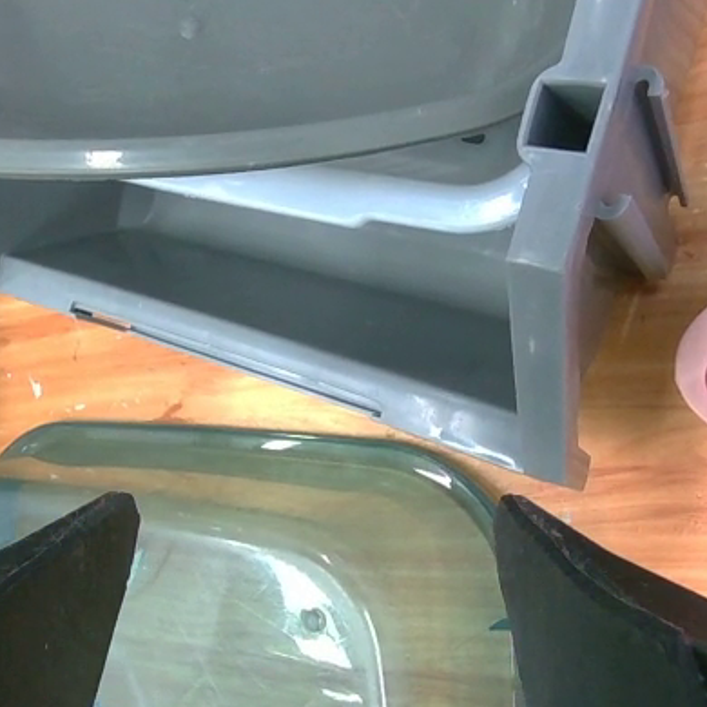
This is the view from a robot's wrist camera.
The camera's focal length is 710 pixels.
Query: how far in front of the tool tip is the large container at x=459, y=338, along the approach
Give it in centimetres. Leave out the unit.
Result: 12.4
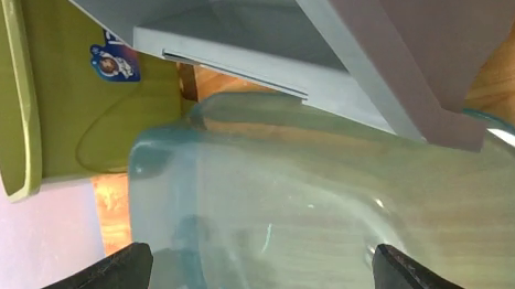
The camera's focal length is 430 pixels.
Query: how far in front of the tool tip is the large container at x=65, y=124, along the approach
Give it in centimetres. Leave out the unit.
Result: 20.0
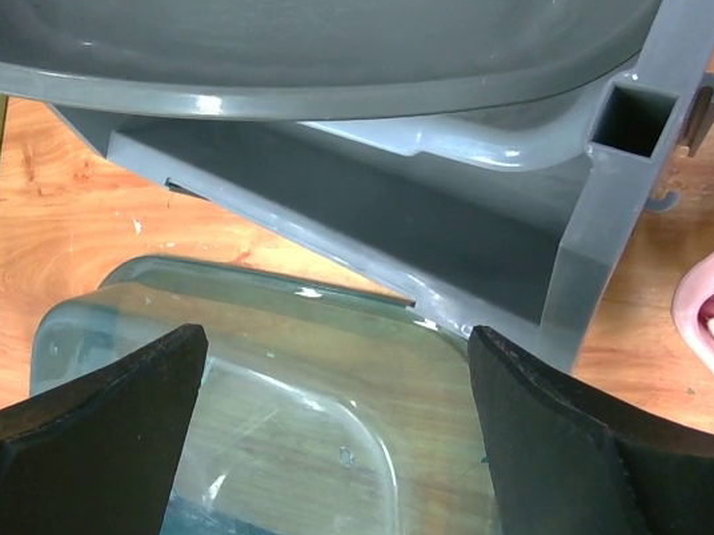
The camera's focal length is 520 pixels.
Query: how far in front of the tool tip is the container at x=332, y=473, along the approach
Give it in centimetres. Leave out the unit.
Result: 4.2
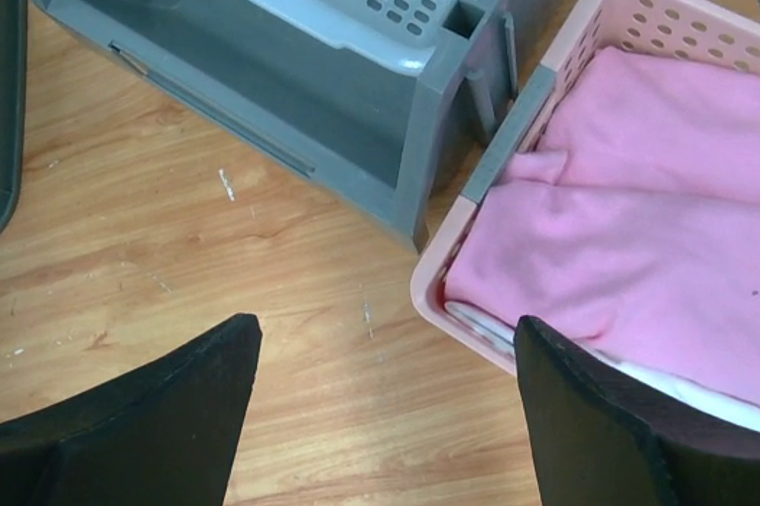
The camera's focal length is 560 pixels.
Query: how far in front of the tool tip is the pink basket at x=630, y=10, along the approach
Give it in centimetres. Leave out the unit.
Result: 21.6
